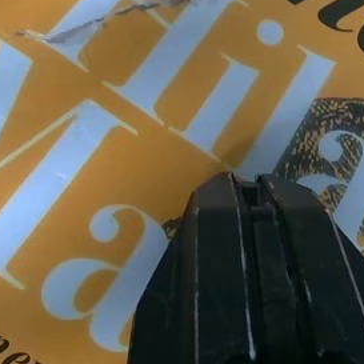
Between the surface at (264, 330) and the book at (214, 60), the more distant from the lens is the book at (214, 60).
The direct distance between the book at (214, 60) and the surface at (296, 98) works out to 2.0 centimetres.
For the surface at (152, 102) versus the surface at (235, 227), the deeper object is the surface at (152, 102).
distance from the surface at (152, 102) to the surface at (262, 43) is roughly 2.9 centimetres
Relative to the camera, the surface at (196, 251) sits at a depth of 7.1 centimetres.
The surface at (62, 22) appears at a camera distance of 11.2 centimetres.
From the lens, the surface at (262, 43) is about 11.7 centimetres away.
